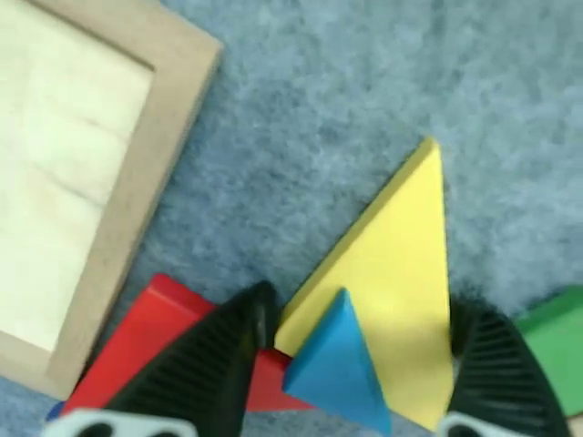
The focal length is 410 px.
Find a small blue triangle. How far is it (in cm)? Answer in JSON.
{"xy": [337, 369], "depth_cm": 10.5}
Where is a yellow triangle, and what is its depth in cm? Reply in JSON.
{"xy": [401, 247], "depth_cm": 9.7}
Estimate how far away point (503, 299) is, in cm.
11.3
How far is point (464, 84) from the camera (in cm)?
8.8
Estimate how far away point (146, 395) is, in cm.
7.9
